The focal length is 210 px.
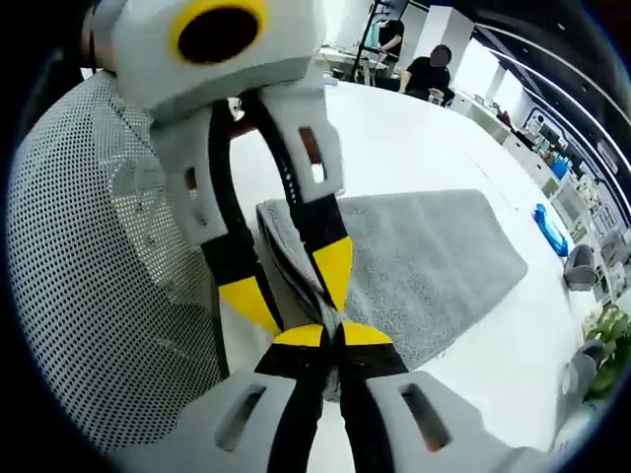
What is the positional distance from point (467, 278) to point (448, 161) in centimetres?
29.2

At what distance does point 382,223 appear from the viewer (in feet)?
0.727

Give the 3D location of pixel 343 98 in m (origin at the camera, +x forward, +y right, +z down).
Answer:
(0.498, 0.045, -0.368)

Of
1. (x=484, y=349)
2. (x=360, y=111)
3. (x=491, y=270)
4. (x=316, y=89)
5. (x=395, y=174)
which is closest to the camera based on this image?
(x=316, y=89)

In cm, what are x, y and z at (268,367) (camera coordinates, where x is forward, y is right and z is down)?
(6.3, -2.2, 5.1)

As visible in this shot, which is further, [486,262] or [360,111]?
[360,111]

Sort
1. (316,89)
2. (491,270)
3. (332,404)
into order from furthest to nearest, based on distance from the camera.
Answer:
(491,270), (332,404), (316,89)

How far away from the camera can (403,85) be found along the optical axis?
5.545 feet

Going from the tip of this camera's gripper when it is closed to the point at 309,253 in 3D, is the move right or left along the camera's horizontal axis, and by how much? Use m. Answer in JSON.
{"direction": "left", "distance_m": 0.020}

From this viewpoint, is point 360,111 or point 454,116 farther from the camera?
point 454,116

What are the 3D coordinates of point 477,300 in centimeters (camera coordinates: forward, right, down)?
(18.2, 17.1, 8.0)

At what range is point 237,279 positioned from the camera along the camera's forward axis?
0.094 metres

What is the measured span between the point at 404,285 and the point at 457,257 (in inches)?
3.58

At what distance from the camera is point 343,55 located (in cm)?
160.6

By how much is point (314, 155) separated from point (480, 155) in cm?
65.9

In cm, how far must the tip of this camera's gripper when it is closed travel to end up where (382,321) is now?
4.9

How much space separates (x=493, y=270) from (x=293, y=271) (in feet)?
0.850

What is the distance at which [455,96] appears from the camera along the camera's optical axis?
7.812 ft

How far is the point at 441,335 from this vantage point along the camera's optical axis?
15.4cm

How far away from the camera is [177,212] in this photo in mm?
80

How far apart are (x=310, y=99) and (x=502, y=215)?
1.405 feet

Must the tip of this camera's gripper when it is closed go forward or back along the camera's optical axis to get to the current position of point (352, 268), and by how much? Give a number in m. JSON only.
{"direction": "forward", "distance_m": 0.056}

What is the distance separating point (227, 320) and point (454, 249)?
0.825 ft

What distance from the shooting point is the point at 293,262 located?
14.9cm

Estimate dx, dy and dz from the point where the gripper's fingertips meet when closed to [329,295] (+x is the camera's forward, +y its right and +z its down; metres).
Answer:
(-0.013, -0.010, -0.018)

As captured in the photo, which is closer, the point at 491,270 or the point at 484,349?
the point at 484,349

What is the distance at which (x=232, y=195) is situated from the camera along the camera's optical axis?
89 mm
